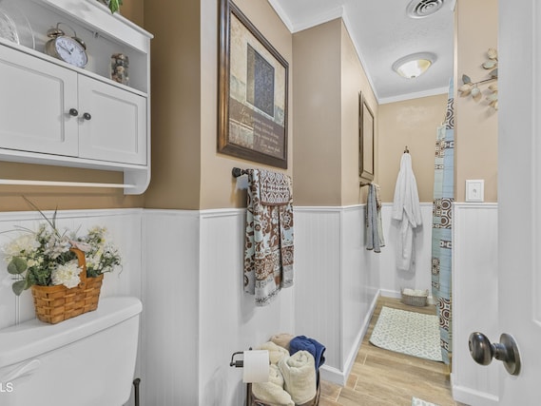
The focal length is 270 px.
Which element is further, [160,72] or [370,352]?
[370,352]

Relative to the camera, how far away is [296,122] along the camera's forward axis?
2006mm

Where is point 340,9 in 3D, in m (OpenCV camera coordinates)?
(0.47, -1.29, 1.81)

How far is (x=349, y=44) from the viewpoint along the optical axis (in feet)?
6.71

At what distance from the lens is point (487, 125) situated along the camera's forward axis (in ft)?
5.31

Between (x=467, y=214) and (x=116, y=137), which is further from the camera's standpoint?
(x=467, y=214)

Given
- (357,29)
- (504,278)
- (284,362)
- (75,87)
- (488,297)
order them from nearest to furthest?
(504,278)
(75,87)
(284,362)
(488,297)
(357,29)

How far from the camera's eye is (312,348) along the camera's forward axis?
4.83 feet

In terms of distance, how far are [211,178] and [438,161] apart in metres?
2.18

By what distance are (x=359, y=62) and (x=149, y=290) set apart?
2.42 meters

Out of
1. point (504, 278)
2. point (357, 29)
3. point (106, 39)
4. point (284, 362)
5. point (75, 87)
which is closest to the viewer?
point (504, 278)

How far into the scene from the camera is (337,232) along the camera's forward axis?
1.86 metres

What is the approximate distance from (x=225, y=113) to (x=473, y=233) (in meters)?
1.59

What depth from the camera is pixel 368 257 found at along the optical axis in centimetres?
279

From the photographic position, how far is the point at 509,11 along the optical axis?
55cm

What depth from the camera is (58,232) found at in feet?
3.16

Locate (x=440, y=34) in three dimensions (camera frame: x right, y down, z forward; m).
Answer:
(1.30, -1.29, 2.09)

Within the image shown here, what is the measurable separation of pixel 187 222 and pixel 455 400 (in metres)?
1.94

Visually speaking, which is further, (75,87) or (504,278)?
(75,87)

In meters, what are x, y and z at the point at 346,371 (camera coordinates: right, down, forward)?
(0.52, 1.16, 1.87)

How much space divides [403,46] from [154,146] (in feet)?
7.10

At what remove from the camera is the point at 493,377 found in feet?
5.25

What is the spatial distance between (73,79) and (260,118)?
92cm
